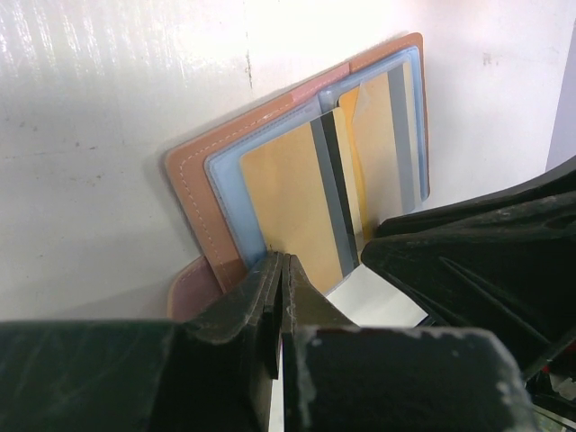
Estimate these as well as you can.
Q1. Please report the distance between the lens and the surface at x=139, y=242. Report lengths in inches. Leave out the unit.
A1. 4.5

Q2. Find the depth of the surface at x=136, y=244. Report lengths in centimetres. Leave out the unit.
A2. 11.4

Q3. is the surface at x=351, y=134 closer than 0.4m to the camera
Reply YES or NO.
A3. YES

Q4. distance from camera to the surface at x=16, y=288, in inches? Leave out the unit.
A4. 3.7

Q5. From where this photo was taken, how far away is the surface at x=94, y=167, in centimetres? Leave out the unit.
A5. 10.1

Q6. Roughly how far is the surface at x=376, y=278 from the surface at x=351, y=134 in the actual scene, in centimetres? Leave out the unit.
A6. 10.3

